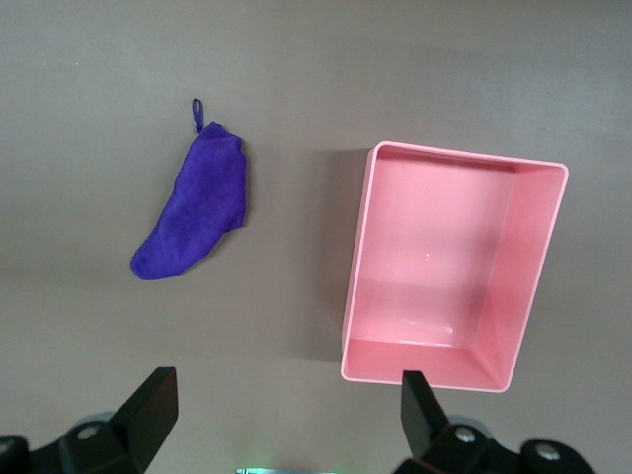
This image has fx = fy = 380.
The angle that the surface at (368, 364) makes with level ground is 88°.
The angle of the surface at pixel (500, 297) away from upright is 1°.
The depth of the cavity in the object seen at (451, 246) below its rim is 99 mm.
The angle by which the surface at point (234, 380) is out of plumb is 90°.
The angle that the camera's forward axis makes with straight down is 15°.
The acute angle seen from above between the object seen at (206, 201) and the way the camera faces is 39°.
